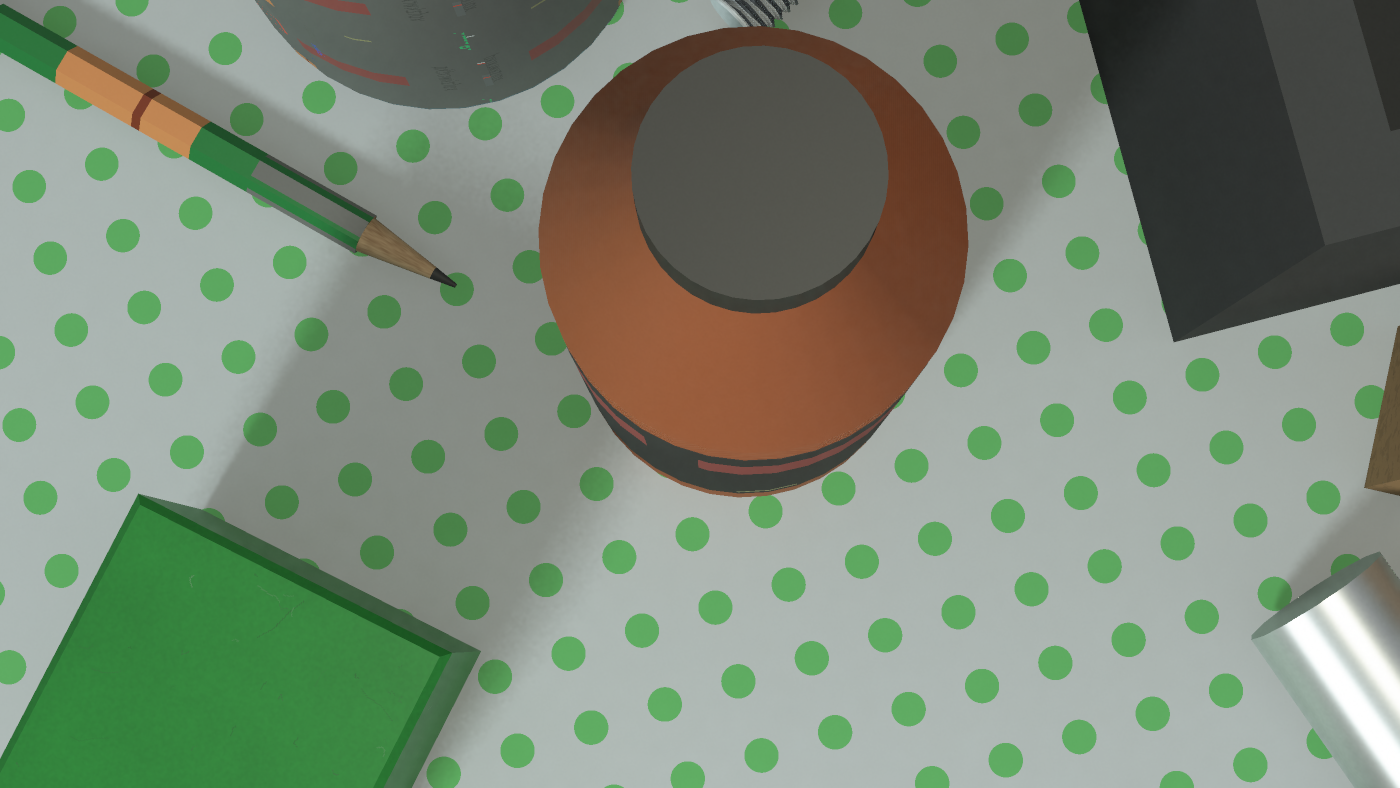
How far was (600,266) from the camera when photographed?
0.35m

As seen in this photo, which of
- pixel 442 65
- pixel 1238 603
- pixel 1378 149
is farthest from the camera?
pixel 1238 603

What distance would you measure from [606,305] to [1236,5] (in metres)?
0.10

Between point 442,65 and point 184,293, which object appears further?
point 184,293

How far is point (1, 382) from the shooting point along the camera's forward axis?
483 mm

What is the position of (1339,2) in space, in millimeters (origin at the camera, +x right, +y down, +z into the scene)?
(87, -53, 366)

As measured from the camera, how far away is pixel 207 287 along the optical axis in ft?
1.59

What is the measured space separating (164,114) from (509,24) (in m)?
0.08

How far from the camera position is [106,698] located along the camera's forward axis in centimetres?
42.2

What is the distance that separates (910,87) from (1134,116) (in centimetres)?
4.3

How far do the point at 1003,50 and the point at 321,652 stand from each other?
0.546ft

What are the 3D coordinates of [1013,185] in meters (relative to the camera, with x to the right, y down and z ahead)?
(0.056, -0.037, 0.485)

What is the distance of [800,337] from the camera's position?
0.34m

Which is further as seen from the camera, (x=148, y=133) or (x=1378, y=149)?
(x=148, y=133)

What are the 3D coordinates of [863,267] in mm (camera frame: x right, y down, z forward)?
(20, -16, 336)

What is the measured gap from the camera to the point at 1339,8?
0.37 m

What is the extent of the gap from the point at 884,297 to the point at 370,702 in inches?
4.86

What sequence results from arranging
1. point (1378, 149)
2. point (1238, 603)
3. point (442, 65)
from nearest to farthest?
point (1378, 149), point (442, 65), point (1238, 603)

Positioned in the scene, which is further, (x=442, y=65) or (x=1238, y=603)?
(x=1238, y=603)

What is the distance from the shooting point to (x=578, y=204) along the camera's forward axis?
13.93 inches

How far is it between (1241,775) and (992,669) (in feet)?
0.16

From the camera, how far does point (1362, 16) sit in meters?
0.48

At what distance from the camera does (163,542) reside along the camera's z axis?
424 mm
